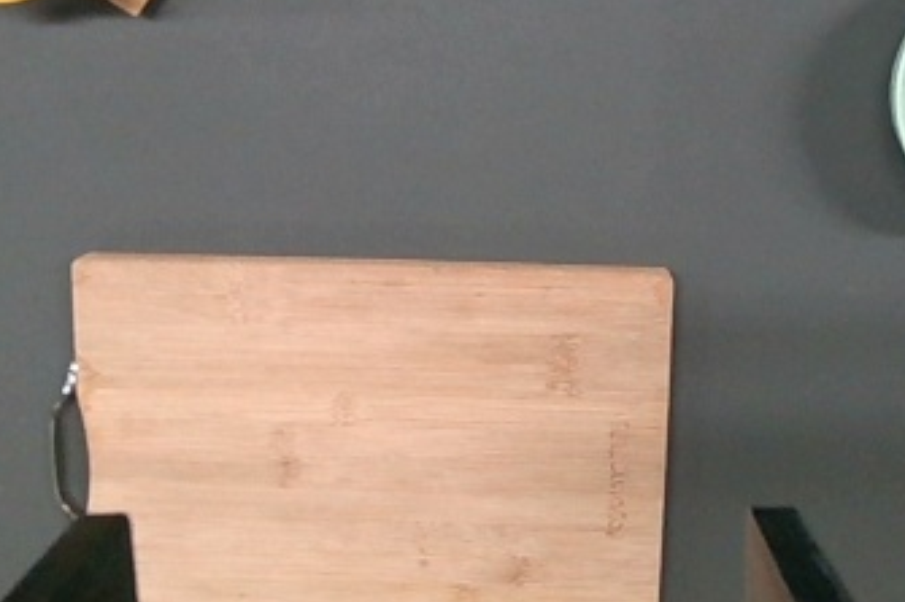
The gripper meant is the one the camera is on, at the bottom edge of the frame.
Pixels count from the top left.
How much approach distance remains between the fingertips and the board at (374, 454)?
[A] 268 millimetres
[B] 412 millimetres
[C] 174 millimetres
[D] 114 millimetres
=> [B] 412 millimetres
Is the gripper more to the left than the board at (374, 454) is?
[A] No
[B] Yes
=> [A] No
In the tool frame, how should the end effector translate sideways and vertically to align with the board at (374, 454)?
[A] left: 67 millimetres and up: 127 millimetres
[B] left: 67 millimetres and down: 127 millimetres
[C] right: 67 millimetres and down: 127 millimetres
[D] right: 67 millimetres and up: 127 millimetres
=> [B] left: 67 millimetres and down: 127 millimetres
